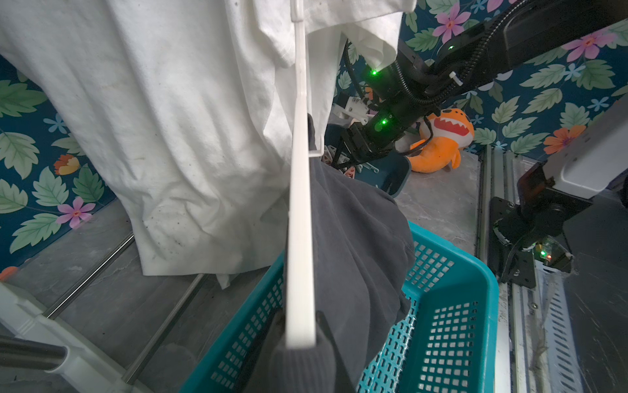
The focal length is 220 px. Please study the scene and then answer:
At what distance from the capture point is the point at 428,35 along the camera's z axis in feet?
1.904

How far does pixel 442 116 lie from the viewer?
563 millimetres

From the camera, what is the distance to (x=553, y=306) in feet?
1.260

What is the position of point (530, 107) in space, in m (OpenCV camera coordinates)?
(0.586, -0.220, 0.564)

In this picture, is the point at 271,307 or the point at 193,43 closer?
the point at 193,43

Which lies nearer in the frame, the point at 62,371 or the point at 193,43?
the point at 193,43

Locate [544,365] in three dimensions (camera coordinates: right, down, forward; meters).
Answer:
(0.364, 0.236, 0.329)

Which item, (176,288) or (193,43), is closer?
(193,43)

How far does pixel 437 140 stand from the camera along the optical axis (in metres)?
0.550

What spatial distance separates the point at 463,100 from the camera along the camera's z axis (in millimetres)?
622

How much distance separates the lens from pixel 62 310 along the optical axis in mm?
339

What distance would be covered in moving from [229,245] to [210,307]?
0.317ft

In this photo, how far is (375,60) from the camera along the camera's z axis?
0.298 meters

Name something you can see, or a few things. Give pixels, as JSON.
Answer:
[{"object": "white hanger", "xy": [299, 237]}]

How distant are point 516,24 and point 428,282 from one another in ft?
1.118

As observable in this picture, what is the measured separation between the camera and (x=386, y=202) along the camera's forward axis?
276 millimetres

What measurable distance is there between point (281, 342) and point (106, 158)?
38.7cm

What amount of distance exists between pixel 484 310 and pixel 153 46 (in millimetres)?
476
